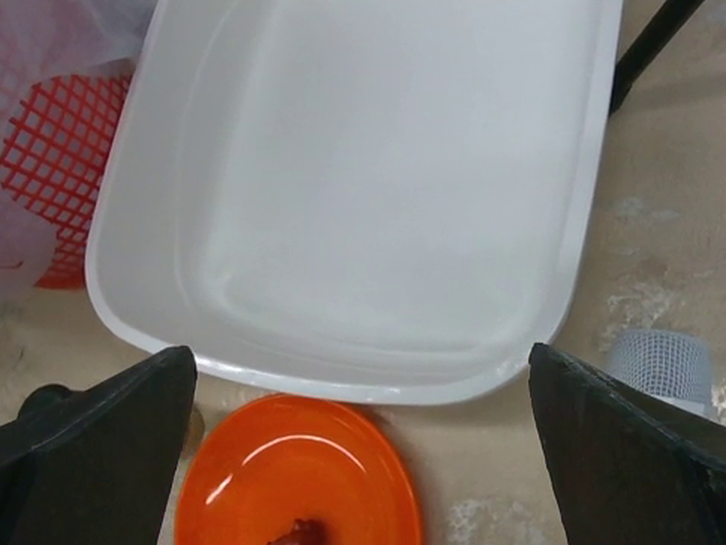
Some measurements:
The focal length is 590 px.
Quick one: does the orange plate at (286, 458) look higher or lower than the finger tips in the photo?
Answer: lower
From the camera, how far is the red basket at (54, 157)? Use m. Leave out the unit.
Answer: 0.326
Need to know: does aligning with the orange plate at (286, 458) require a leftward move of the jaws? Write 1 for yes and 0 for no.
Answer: 1
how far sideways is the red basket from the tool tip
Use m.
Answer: left by 0.171
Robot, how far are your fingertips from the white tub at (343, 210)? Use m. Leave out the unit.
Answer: 0.236
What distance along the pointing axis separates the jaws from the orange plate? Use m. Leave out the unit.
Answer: 0.059
